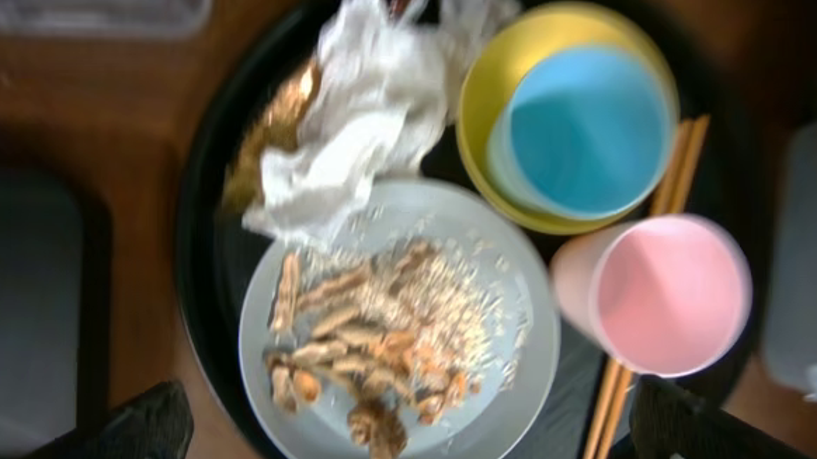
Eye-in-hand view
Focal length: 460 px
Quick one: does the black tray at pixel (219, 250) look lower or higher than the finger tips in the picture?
higher
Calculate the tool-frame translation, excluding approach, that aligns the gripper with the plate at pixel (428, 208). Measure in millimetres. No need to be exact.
right 8, then down 28
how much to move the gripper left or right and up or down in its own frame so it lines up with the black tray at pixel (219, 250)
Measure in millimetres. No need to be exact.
left 116, then down 51
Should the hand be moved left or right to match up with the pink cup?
right
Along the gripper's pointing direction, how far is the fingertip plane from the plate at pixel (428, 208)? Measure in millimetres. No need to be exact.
180
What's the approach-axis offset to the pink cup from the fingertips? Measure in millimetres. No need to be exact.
133
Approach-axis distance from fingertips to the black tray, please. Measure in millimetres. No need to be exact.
170
